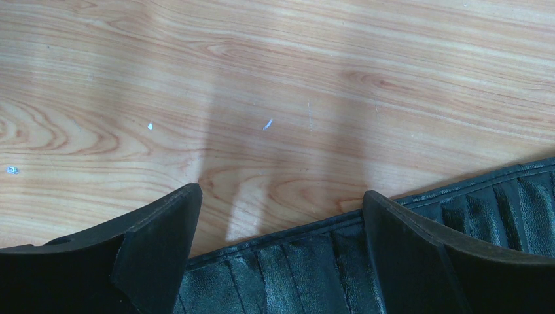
What's the spatial distance between point <524, 17> and point <282, 189>?
A: 151 mm B: 35 mm C: 73 mm D: 17 mm
=> A: 151 mm
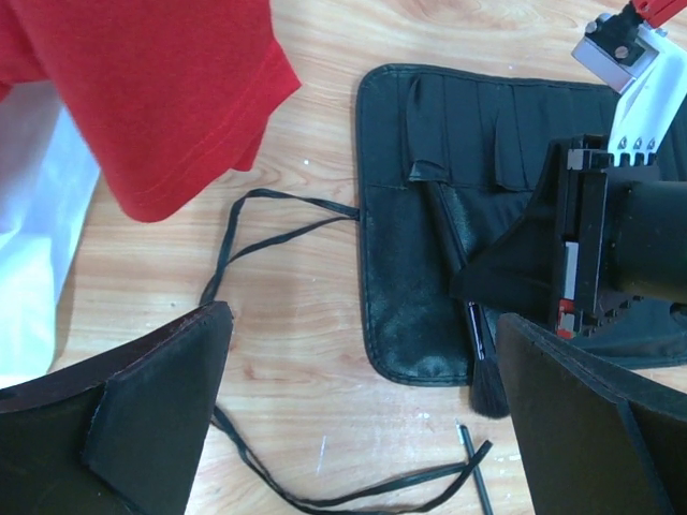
What's the spatial distance between point <298, 142> and point <677, 218>?
A: 400 mm B: 220 mm C: 1328 mm D: 729 mm
=> B: 220 mm
